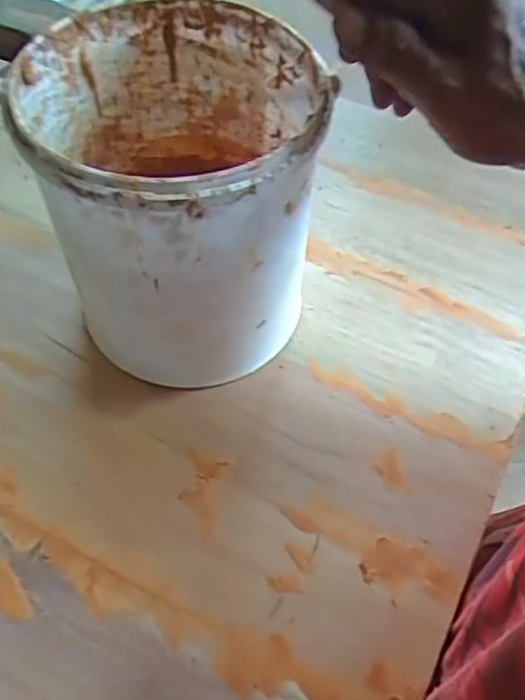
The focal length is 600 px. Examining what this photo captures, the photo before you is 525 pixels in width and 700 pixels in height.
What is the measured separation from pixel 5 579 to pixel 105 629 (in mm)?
74

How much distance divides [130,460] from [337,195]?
313mm

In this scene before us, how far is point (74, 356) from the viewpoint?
1.538ft

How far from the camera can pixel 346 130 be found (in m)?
0.596

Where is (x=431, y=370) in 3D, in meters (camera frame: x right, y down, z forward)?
(0.133, 0.016, 0.471)

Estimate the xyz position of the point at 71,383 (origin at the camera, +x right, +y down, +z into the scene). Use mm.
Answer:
(-145, 25, 455)

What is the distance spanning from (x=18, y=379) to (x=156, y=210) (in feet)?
0.740

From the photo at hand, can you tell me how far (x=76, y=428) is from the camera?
438 millimetres

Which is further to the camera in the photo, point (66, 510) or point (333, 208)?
point (333, 208)

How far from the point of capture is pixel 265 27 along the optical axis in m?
0.379

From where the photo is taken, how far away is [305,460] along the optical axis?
429 millimetres

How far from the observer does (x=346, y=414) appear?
44.9 cm

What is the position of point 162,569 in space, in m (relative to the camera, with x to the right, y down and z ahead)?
(-0.065, 0.142, 0.385)

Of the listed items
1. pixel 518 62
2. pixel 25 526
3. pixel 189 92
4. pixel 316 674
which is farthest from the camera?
pixel 189 92

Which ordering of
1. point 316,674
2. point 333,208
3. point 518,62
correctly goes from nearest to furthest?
point 518,62, point 316,674, point 333,208

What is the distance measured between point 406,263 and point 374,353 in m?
0.107

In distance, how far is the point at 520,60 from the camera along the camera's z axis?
272 millimetres

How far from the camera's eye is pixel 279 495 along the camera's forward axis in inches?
16.28

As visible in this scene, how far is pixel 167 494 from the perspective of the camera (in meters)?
0.411

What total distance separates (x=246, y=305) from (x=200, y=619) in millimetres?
201

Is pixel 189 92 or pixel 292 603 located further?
pixel 189 92

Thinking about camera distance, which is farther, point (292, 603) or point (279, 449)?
point (279, 449)

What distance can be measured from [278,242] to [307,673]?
260 millimetres
